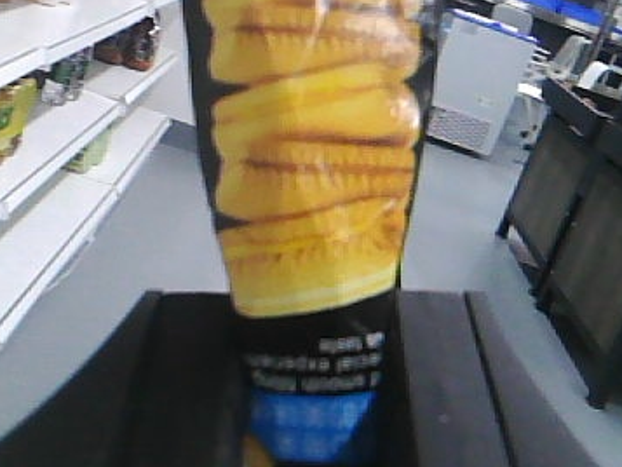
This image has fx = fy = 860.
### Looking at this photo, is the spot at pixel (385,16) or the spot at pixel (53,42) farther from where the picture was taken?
spot at pixel (53,42)

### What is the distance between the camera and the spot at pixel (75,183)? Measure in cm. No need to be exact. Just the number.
229

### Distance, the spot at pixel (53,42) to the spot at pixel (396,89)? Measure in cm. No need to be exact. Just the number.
126

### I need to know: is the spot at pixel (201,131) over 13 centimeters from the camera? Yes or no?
No

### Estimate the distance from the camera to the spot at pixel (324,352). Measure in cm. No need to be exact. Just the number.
10

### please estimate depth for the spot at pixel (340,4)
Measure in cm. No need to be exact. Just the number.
8

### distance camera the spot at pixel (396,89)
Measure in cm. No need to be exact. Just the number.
9

